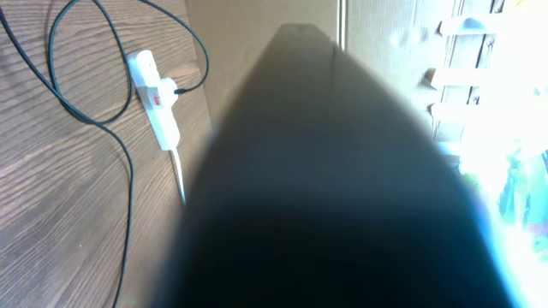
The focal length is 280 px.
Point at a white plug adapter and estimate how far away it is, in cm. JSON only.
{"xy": [157, 89], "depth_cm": 51.3}
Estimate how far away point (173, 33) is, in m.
0.69
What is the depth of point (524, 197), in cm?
103.3
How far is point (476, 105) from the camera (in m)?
0.87
